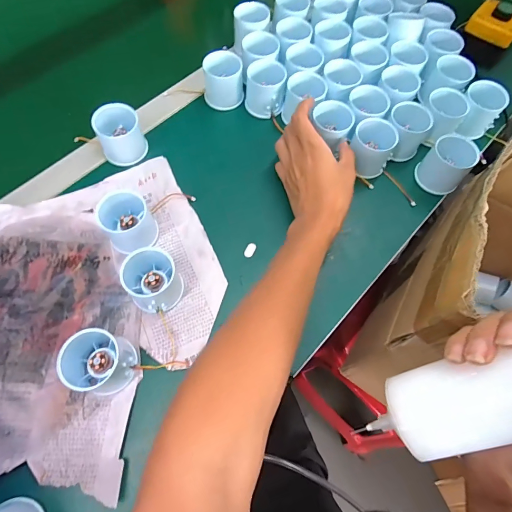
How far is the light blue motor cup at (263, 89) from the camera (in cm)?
46.5
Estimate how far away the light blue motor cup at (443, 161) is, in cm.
42.4
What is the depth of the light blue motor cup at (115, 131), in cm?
42.0
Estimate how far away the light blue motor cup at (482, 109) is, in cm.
45.4
